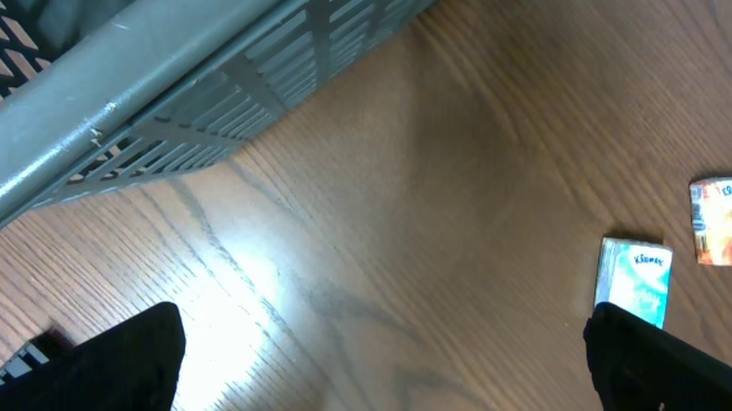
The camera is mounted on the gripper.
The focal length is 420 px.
Q1. Is the snack bag @ (x=728, y=198) located at the right of the gripper, in this picture?
A1. yes

Q2. How far does the TCP still need to travel forward to reach the level of the snack bag @ (x=728, y=198)?
A2. 9.5 inches

